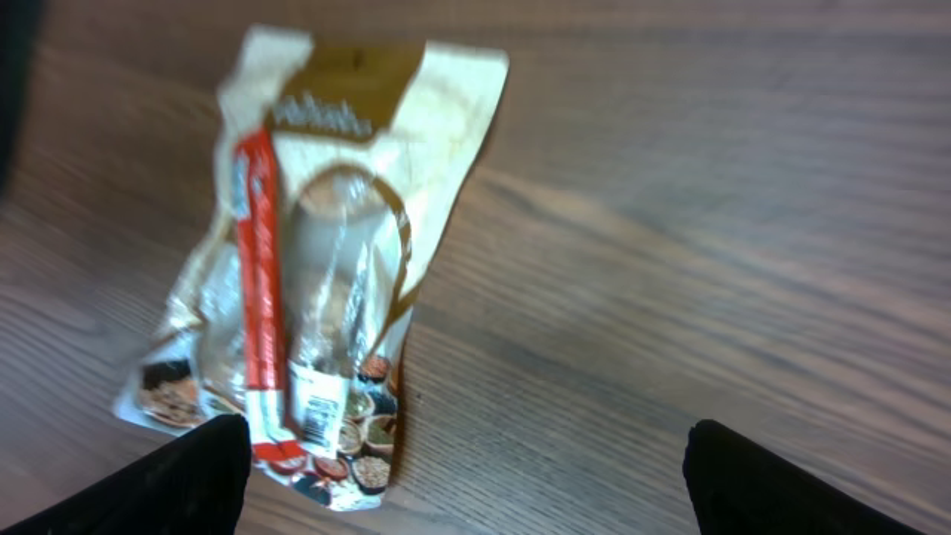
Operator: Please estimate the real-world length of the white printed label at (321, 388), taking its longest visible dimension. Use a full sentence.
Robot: In real life, the white printed label at (321, 388) is about 1.4 inches long.
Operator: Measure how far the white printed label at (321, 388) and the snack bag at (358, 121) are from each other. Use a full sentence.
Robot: The estimated distance from the snack bag at (358, 121) to the white printed label at (321, 388) is 4.9 inches.
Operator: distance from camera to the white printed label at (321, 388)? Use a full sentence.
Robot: The depth at the white printed label at (321, 388) is 8.6 inches.
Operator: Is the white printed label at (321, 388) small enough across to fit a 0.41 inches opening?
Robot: No.
